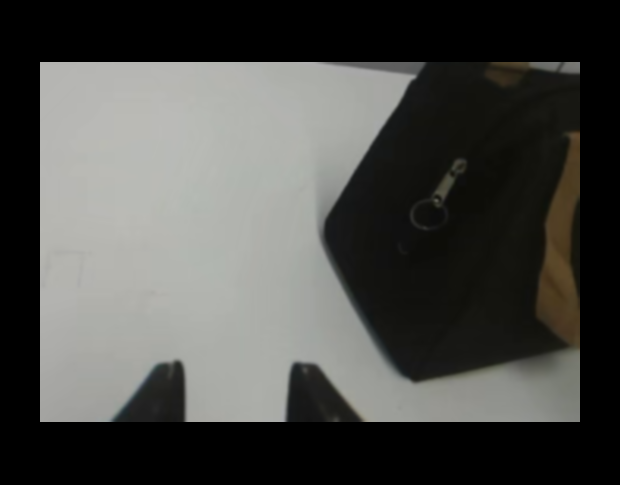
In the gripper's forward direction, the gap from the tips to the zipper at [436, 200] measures 24 centimeters.
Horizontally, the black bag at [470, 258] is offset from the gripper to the right.
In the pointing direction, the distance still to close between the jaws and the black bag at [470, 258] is 21 centimeters.
